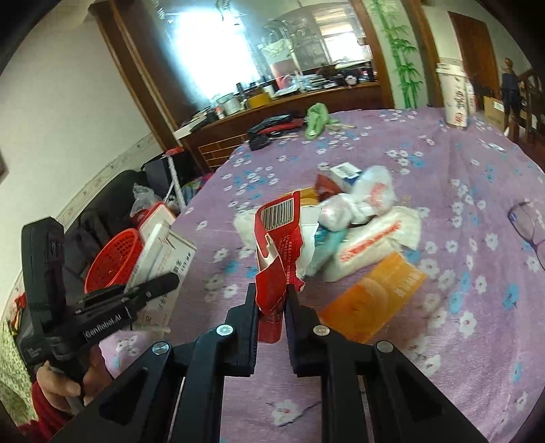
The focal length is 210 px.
<question>Give me the range from the camera to the surface at 165,204. I need it in centimeters. Return JSON.</question>
<answer>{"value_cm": 99.0}</answer>
<question>Between the surface at 173,139 and the surface at 255,272, how far is it? I need it in centimeters. Return JSON.</question>
<answer>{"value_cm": 155.0}</answer>
<question>Is the surface at 369,179 at a shallower depth than the surface at 255,272? Return JSON.</question>
<answer>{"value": true}</answer>
